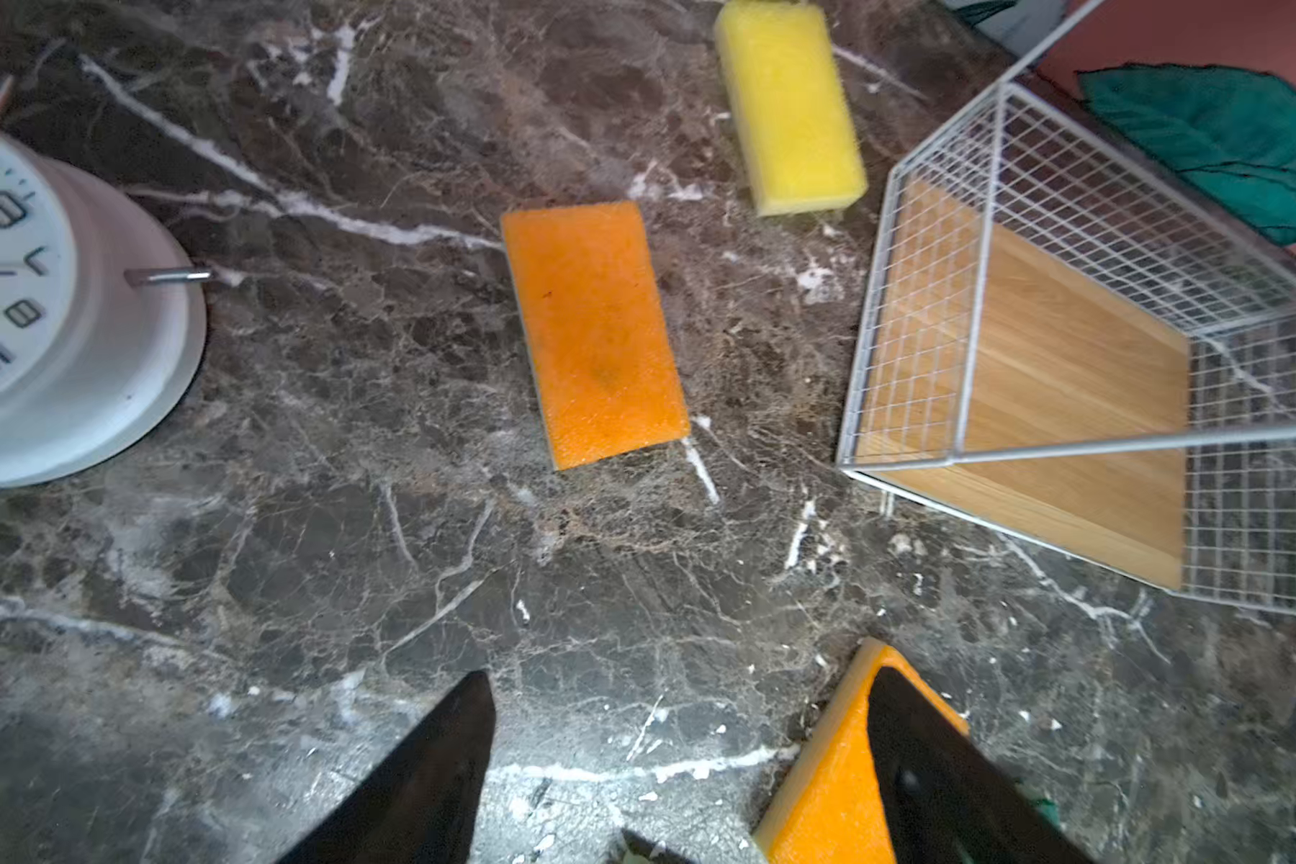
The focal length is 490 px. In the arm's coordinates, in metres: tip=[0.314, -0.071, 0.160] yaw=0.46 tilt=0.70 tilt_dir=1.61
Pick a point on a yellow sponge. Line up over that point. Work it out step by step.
Yellow sponge: pixel (799, 142)
Spot straight below the gripper: (580, 579)
Offset right in the image ≈ 0.119 m
Offset up in the image ≈ 0.230 m
Image right, in the arm's axes = (cos(yaw), sin(yaw)) = (cos(0.46), sin(0.46)) = (0.896, 0.444)
Image up, in the arm's axes = (-sin(yaw), cos(yaw)) = (-0.444, 0.896)
Move = offset right * image right + offset up * image up = 0.119 * (0.896, 0.444) + 0.230 * (-0.444, 0.896) = (0.005, 0.259) m
Goal = tip + move = (0.314, -0.071) + (0.005, 0.259) = (0.319, 0.188) m
Length of the move = sqrt(0.005^2 + 0.259^2) = 0.259 m
Lined up before the move (within 0.02 m)? 0.259 >= 0.02, so no
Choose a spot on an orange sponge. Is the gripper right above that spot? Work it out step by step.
Orange sponge: pixel (612, 400)
Spot straight below the gripper: (580, 579)
Offset right in the image ≈ 0.010 m
Offset up in the image ≈ 0.080 m
Image right, in the arm's axes = (cos(yaw), sin(yaw)) = (cos(0.46), sin(0.46)) = (0.896, 0.444)
Image up, in the arm's axes = (-sin(yaw), cos(yaw)) = (-0.444, 0.896)
Move = offset right * image right + offset up * image up = 0.010 * (0.896, 0.444) + 0.080 * (-0.444, 0.896) = (-0.027, 0.076) m
Goal = tip + move = (0.314, -0.071) + (-0.027, 0.076) = (0.287, 0.005) m
Length of the move = sqrt((-0.027)^2 + 0.076^2) = 0.081 m
Lined up (within 0.02 m)? 0.081 >= 0.02, so no
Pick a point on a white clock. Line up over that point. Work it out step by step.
White clock: pixel (103, 337)
Spot straight below the gripper: (580, 579)
Offset right in the image ≈ -0.164 m
Offset up in the image ≈ 0.087 m
Image right, in the arm's axes = (cos(yaw), sin(yaw)) = (cos(0.46), sin(0.46)) = (0.896, 0.444)
Image up, in the arm's axes = (-sin(yaw), cos(yaw)) = (-0.444, 0.896)
Move = offset right * image right + offset up * image up = -0.164 * (0.896, 0.444) + 0.087 * (-0.444, 0.896) = (-0.186, 0.005) m
Goal = tip + move = (0.314, -0.071) + (-0.186, 0.005) = (0.128, -0.066) m
Length of the move = sqrt((-0.186)^2 + 0.005^2) = 0.186 m
Lined up before the move (within 0.02 m)? 0.186 >= 0.02, so no
